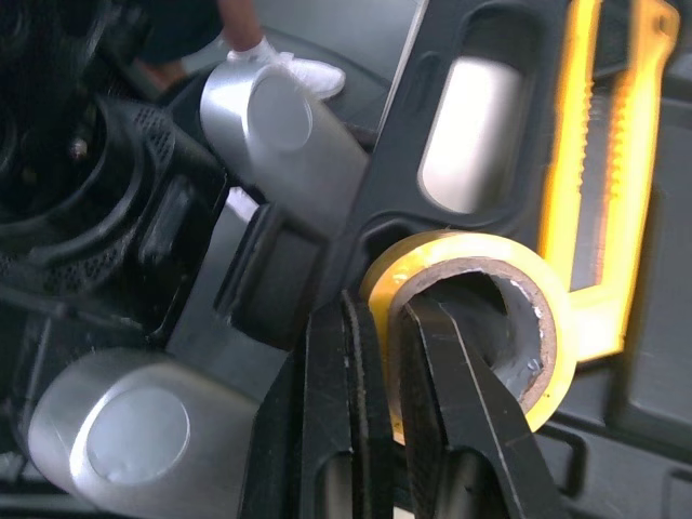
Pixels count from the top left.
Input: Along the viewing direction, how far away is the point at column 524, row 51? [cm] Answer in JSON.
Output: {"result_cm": 15.2}
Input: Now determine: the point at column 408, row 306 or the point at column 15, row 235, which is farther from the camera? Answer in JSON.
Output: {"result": "point at column 15, row 235"}
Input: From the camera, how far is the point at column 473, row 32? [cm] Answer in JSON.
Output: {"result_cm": 15.0}
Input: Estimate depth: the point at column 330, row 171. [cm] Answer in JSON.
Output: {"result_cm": 36.0}
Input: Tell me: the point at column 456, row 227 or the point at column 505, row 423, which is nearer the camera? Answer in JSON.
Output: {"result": "point at column 505, row 423"}
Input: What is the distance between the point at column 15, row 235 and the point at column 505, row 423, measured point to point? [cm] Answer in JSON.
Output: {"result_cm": 21.7}
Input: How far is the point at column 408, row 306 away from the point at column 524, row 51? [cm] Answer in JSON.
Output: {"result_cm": 11.7}
